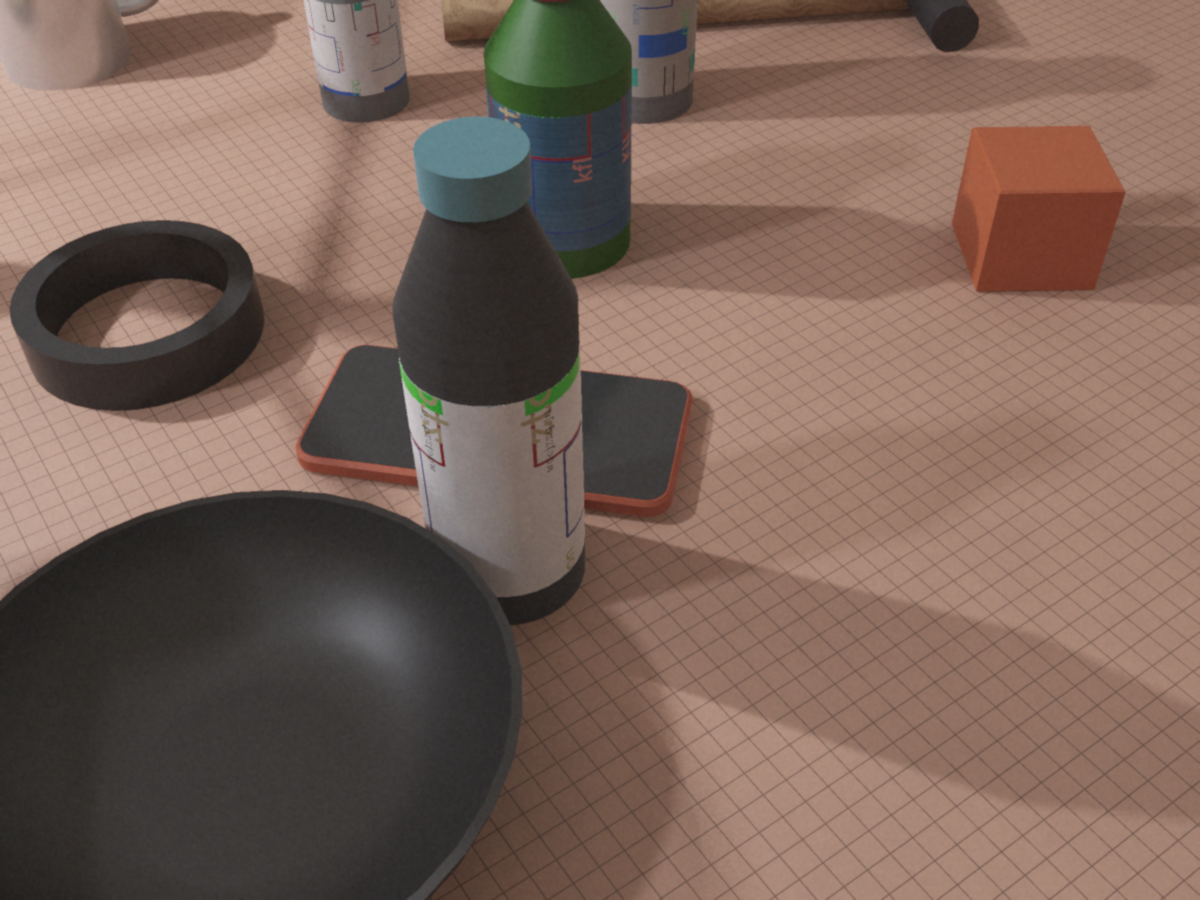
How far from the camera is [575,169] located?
52.6 centimetres

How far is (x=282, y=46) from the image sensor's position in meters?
0.720

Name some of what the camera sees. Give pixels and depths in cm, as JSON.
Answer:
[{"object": "bottle", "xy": [493, 369], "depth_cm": 35.0}, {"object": "block", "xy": [1036, 208], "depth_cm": 52.4}]

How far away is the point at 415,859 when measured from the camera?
35.2 cm

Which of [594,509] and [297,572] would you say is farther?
[594,509]

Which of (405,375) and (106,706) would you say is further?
(106,706)

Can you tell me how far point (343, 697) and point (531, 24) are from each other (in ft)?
0.867

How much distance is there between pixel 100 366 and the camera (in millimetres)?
490

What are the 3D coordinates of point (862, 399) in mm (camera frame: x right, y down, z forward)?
(103, -20, 506)

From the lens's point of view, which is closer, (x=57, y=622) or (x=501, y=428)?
(x=501, y=428)

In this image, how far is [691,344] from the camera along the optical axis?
531 mm

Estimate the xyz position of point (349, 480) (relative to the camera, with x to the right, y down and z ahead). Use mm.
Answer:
(-93, 11, 477)

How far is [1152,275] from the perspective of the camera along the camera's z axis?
1.843ft

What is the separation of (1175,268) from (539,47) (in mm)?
293

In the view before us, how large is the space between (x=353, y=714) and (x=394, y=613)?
0.034 metres

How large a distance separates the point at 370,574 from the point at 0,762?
0.119 metres

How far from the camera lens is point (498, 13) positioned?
0.705 meters

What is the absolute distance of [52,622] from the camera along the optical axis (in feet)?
1.298
